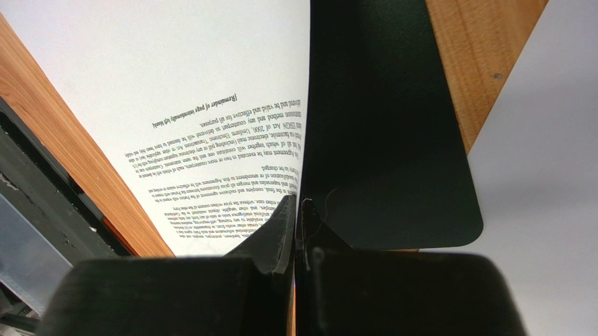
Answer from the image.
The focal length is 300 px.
Q1. If I'm looking through this camera, how far away is the printed sheet located at (210, 105)?
1. 32.1 centimetres 2. 7.5 centimetres 3. 15.5 centimetres
A1. 3.

Q2. In this image, which is closer: point (372, 235) or the black board located at (386, 126)?
1. the black board located at (386, 126) 2. point (372, 235)
A2. 1.

Q3. Which is nearer in depth, point (389, 103) or point (435, 262)?
1. point (435, 262) 2. point (389, 103)
A3. 1.

Q4. point (70, 32) vs point (560, 234), which is further away
1. point (560, 234) 2. point (70, 32)
A4. 2.

Q5. Quick one: depth of point (215, 164)?
1. 11.0 centimetres 2. 4.2 centimetres 3. 17.8 centimetres 4. 6.8 centimetres
A5. 3.

